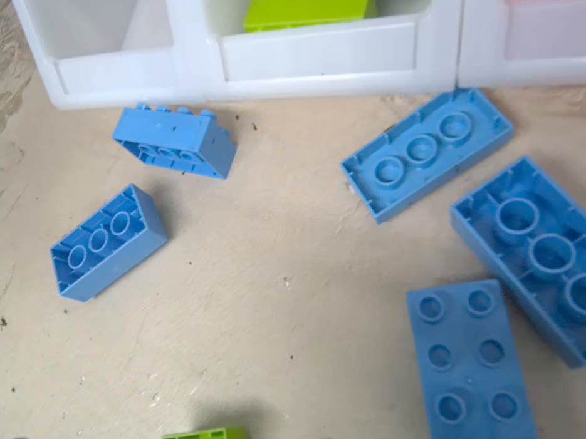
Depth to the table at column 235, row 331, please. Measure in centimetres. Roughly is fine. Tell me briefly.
Around 20 centimeters.
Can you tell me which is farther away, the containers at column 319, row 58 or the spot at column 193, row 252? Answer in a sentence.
The spot at column 193, row 252, it's more distant.
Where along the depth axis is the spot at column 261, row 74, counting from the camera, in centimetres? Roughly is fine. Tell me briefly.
Close to 21 centimeters.
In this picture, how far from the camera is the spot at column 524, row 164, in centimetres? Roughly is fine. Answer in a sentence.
I'd say 17 centimeters.
